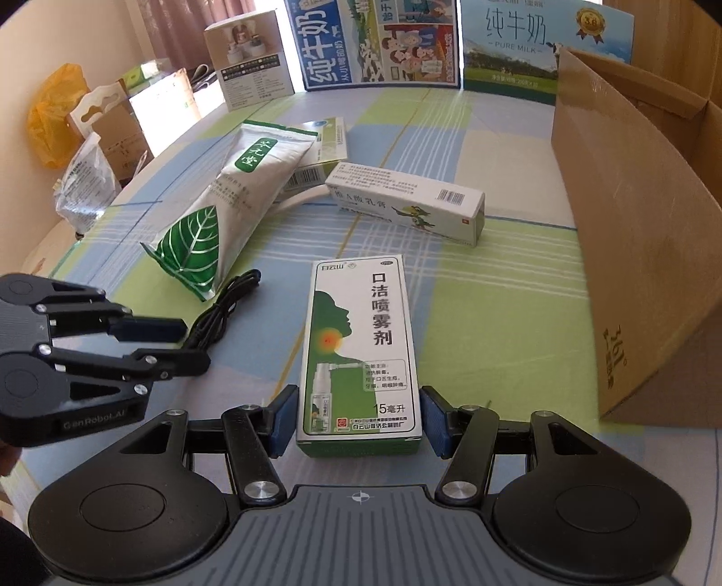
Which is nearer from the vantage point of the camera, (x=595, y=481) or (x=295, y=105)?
(x=595, y=481)

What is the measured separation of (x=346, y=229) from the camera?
27.2 cm

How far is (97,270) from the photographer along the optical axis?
0.305 m

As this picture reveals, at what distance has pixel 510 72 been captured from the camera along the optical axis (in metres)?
0.387

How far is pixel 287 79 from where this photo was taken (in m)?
0.499

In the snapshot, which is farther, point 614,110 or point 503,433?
point 614,110

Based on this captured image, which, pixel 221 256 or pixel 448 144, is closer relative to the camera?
pixel 221 256

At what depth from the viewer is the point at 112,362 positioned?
0.130 meters

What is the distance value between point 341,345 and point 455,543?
108mm

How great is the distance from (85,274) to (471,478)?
436 mm

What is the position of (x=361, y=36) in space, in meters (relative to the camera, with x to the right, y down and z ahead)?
(0.001, -0.444, 0.411)

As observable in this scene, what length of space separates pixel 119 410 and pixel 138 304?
17.4 centimetres

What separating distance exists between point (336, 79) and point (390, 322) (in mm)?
536

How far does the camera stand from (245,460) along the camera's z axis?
67 millimetres

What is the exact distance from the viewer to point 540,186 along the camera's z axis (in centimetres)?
27.5

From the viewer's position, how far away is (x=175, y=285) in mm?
263

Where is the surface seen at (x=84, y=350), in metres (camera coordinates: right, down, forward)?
(-0.253, 0.035, 0.233)

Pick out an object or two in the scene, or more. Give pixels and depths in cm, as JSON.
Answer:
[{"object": "green-and-white spray box", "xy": [361, 352], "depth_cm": 14.3}]
